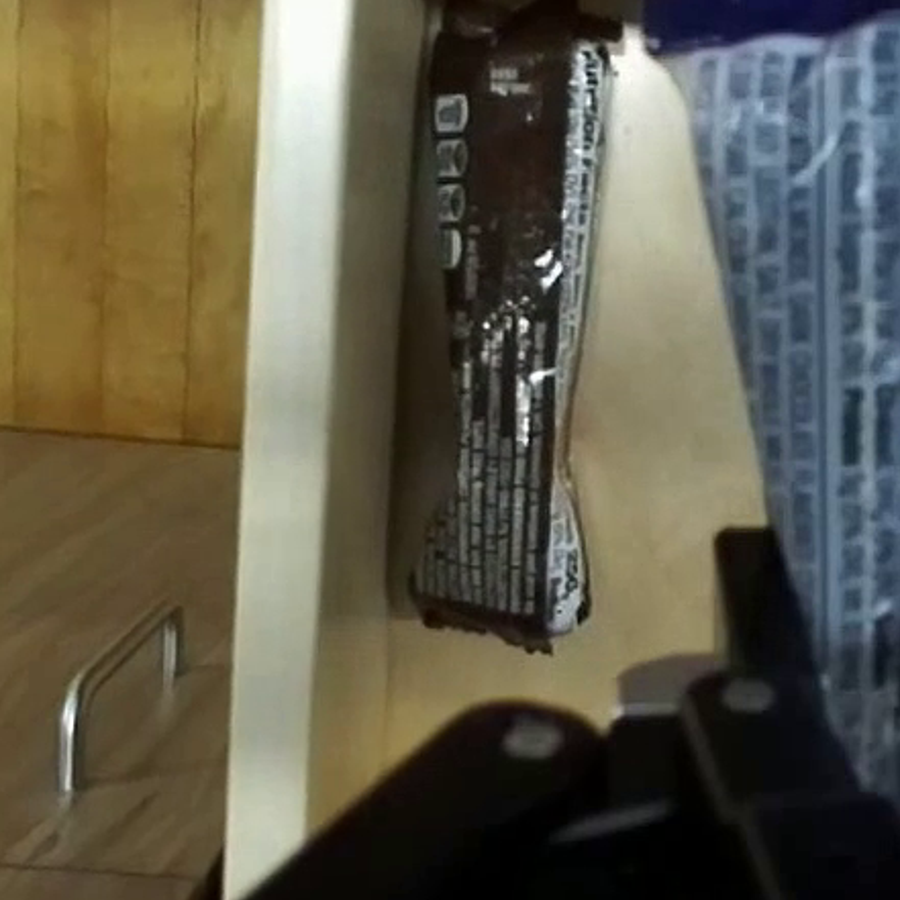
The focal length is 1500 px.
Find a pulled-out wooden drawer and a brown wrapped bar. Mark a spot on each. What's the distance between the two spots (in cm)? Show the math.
Pulled-out wooden drawer: pixel (301, 362), depth ≈ 22.8 cm
Brown wrapped bar: pixel (515, 319), depth ≈ 29.0 cm
Difference in the image plane ≈ 3.1 cm
Depth difference = 29.0 - 22.8 = 6.2 cm
Total distance = √(difference in the image plane² + depth difference²) = √(3.1² + 6.2²) = 6.9 cm
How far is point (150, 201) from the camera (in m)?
1.014
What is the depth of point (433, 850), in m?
0.106
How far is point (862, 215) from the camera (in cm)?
13.8
